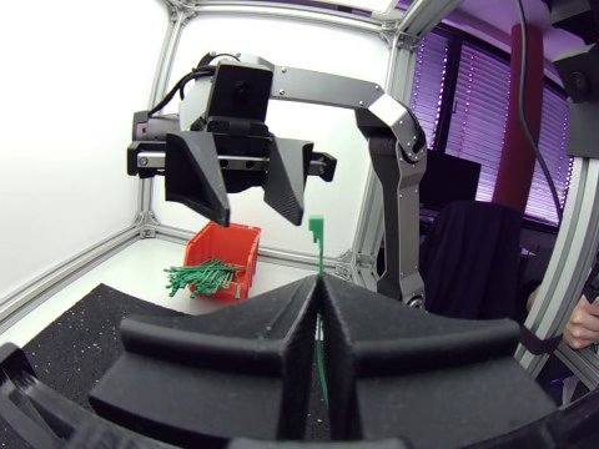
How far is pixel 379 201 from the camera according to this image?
0.80 meters

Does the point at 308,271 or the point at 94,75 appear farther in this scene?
the point at 308,271

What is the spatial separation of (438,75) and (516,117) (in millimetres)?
843

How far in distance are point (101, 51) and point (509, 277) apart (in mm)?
1607

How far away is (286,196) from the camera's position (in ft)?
0.56

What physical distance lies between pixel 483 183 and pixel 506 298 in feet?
6.39

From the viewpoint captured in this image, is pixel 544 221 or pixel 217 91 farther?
pixel 544 221

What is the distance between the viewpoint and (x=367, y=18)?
2.152 ft

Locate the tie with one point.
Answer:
[320, 245]

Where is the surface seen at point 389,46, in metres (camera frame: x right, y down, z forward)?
(0.264, -0.529, 0.692)

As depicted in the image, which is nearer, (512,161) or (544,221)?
(512,161)

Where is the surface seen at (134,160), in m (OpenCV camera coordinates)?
(-0.116, -0.042, 0.170)

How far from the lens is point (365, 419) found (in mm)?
29

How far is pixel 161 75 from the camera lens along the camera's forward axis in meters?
0.72

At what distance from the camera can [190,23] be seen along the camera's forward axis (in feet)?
2.30

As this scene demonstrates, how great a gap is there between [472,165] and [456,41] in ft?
4.40

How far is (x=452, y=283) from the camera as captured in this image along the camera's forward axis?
1.00 metres

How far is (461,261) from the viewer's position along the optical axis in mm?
976
